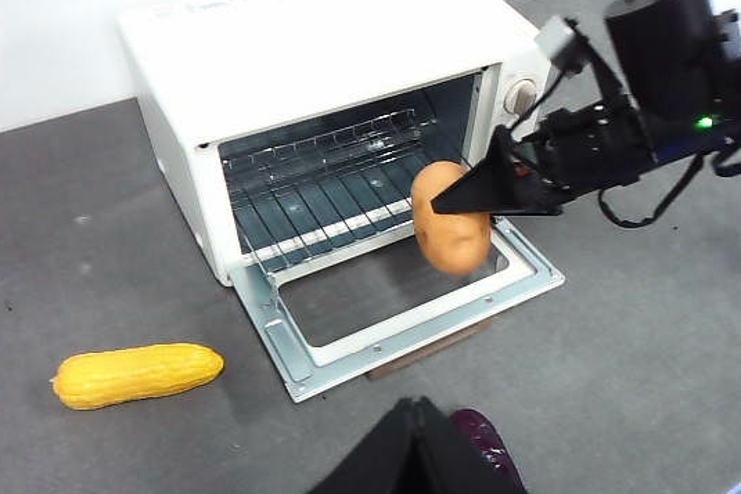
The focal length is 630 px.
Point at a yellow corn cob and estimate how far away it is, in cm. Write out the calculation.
Position in the image: (90, 381)
Edges: (134, 347), (140, 398)
Size in the image = √((140 − 134)² + (398 − 347)²) = 51 px
Physical size ≈ 4.4 cm
Distance = focal length × physical size / size in the image = 630 × 4.4 / 51 = 54.4 cm
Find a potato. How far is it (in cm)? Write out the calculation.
Position in the image: (453, 241)
Edges: (423, 169), (473, 269)
Size in the image = √((473 − 423)² + (269 − 169)²) = 112 px
Physical size ≈ 9.7 cm
Distance = focal length × physical size / size in the image = 630 × 9.7 / 112 = 54.6 cm
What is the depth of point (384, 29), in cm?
58.1
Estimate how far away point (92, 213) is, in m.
0.693
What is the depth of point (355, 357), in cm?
54.2
